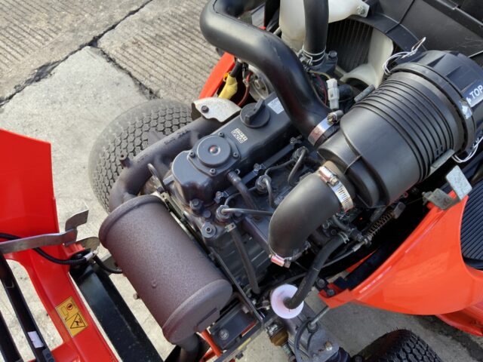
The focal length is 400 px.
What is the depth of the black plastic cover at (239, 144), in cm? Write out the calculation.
Endpoints: (176, 191), (284, 112)
Real span ≈ 21.0 cm
Apparent span = √((284 - 176)² + (191 - 112)²) = 134 px
Distance from the camera = focal length · real span / apparent span = 400 · 21.0 / 134 = 62.7 cm
